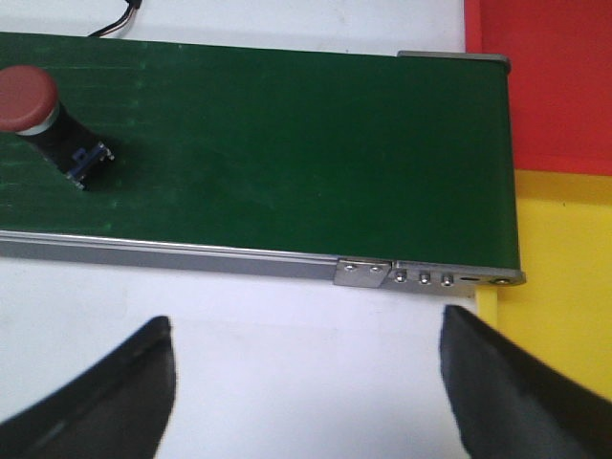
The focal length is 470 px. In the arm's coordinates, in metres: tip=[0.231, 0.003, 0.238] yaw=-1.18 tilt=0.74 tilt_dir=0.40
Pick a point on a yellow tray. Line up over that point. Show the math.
Yellow tray: pixel (564, 277)
Going straight down, the gripper lands at: (317, 388)
Error right in the picture ≈ 0.183 m
Error up in the picture ≈ 0.073 m
Picture right, in the arm's axes = (cos(yaw), sin(yaw)) = (cos(-1.18), sin(-1.18)) = (0.381, -0.925)
Picture up, in the arm's axes = (-sin(yaw), cos(yaw)) = (0.925, 0.381)
Move = error right × picture right + error up × picture up = 0.183 × (0.381, -0.925) + 0.073 × (0.925, 0.381) = (0.137, -0.141) m
Target = tip + move = (0.231, 0.003) + (0.137, -0.141) = (0.368, -0.138) m
Length of the move = √(0.137² + (-0.141)²) = 0.197 m
Lined up before the move (within 0.02 m)? 0.197 ≥ 0.02, so no
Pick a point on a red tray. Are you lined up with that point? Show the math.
Red tray: pixel (546, 77)
Going straight down, the gripper lands at: (317, 388)
Error right in the picture ≈ 0.202 m
Error up in the picture ≈ 0.247 m
Picture right, in the arm's axes = (cos(yaw), sin(yaw)) = (cos(-1.18), sin(-1.18)) = (0.381, -0.925)
Picture up, in the arm's axes = (-sin(yaw), cos(yaw)) = (0.925, 0.381)
Move = error right × picture right + error up × picture up = 0.202 × (0.381, -0.925) + 0.247 × (0.925, 0.381) = (0.305, -0.093) m
Target = tip + move = (0.231, 0.003) + (0.305, -0.093) = (0.536, -0.090) m
Length of the move = √(0.305² + (-0.093)²) = 0.319 m
Lined up (within 0.02 m)? 0.319 ≥ 0.02, so no
